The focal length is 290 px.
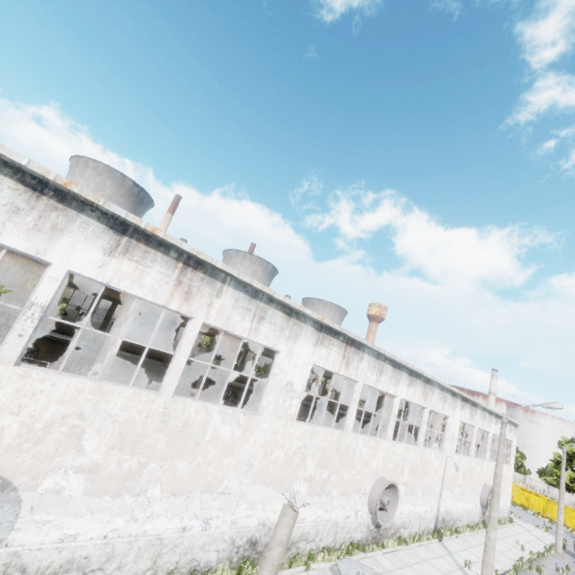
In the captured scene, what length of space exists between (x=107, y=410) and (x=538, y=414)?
94242 millimetres

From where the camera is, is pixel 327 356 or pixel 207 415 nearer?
pixel 207 415

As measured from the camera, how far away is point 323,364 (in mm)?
13703

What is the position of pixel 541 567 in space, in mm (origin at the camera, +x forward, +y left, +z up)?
(19797, -17477, -19271)

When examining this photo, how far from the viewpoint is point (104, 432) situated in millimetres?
8188

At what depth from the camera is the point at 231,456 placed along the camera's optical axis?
1065 centimetres

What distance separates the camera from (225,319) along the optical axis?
10.6 m

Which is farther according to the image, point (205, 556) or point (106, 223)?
point (205, 556)

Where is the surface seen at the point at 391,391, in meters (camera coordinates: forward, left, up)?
(17.23, -6.22, -6.22)

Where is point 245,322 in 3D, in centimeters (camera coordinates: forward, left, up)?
(1108, 161, -137)

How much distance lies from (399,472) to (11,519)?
18238 mm

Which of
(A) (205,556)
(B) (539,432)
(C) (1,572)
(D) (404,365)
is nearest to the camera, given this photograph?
(C) (1,572)

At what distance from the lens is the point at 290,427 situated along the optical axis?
12406mm

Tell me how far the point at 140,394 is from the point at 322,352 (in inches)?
308

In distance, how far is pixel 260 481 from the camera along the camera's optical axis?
37.6 feet

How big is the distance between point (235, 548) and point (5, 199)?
43.9 ft

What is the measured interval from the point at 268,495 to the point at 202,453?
383 centimetres

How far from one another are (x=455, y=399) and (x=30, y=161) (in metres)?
28.0

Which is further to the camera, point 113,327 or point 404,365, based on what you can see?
point 404,365

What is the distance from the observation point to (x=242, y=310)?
1098 cm

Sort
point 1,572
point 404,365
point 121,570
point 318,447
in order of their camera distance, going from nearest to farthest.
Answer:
point 1,572
point 121,570
point 318,447
point 404,365

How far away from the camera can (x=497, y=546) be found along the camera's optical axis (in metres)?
22.2

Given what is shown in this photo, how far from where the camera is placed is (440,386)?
21281mm
